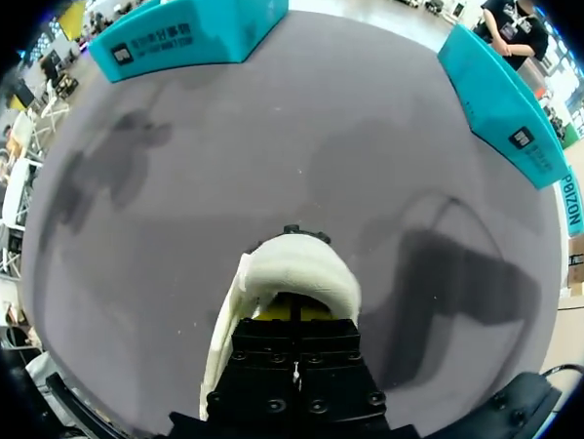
the depth at the point at x=366, y=144? (Unit: cm)
Answer:
21.1 centimeters
Checking: how far is the point at x=175, y=277 from my camera right now? (Unit: cm)
Answer:
17.0 centimeters
What distance is the point at x=226, y=189 from the camera at? (Unit: cm)
Answer:
19.2 centimeters
What's the distance to the point at x=422, y=330 from the camera position? (Unit: cm)
Answer:
16.3 centimeters
